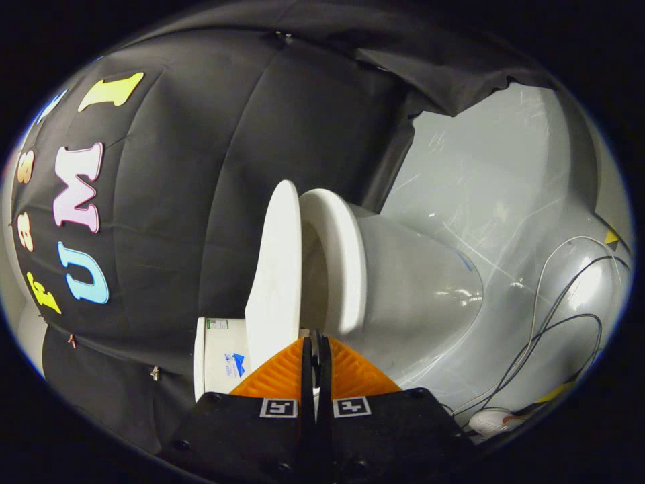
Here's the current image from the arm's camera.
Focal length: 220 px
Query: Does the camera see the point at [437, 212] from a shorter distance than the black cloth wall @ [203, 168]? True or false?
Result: True.
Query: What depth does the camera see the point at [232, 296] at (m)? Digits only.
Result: 0.770
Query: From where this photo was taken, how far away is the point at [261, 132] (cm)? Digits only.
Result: 54.3
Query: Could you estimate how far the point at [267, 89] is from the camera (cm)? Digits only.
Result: 47.5
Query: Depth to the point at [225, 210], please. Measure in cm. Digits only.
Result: 62.0
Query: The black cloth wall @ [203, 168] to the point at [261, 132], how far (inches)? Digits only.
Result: 8.0
